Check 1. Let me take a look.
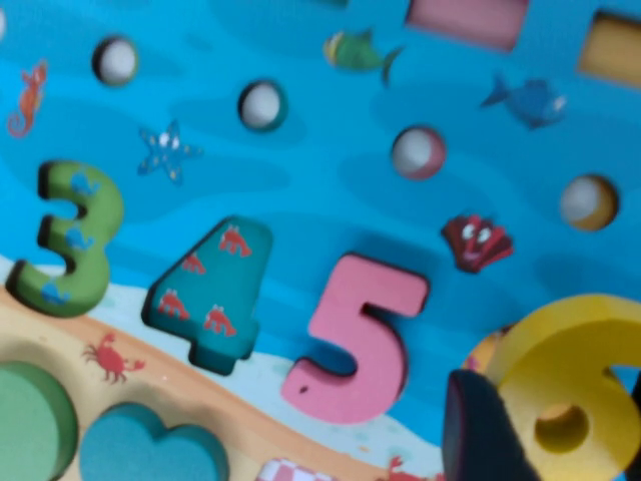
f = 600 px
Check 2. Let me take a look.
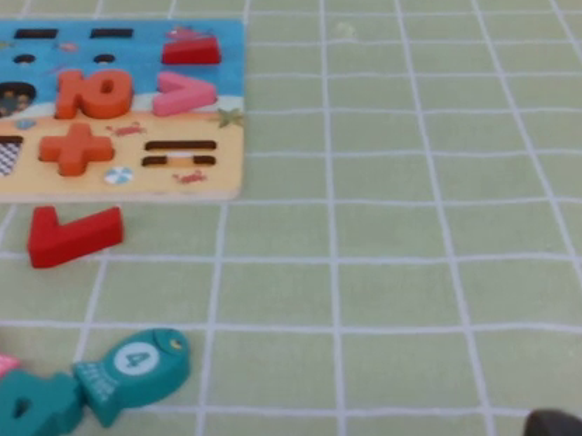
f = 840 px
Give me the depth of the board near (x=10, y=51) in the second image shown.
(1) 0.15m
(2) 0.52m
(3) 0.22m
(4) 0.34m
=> (2) 0.52m
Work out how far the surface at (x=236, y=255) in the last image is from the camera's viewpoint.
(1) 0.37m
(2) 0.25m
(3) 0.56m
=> (1) 0.37m
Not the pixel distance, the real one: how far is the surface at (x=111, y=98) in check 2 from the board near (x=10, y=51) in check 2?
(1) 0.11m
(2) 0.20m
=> (1) 0.11m
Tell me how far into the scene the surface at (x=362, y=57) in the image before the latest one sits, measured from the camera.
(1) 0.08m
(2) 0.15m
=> (2) 0.15m
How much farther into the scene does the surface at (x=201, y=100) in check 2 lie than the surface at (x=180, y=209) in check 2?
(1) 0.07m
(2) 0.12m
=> (1) 0.07m
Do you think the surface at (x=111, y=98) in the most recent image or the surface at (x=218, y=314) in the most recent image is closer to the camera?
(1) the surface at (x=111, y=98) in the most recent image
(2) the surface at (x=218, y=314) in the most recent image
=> (2) the surface at (x=218, y=314) in the most recent image
